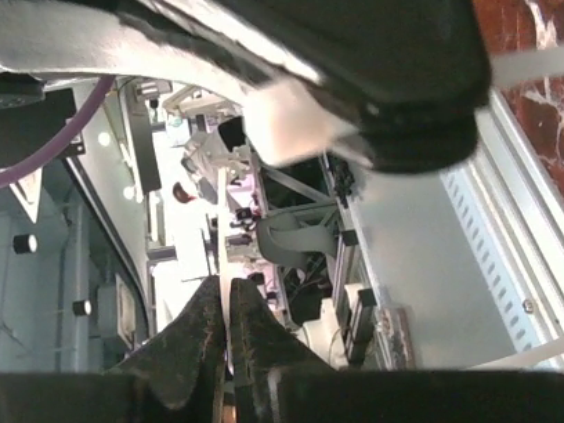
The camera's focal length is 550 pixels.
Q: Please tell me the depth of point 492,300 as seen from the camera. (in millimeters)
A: Depth: 447mm.
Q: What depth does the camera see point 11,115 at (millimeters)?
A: Approximately 969mm.
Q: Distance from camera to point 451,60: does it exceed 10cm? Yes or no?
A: no
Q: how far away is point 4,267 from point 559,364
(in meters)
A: I'd say 4.100m.
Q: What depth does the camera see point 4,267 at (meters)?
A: Around 3.803m.
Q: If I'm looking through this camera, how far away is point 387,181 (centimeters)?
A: I'd estimate 68.3cm.
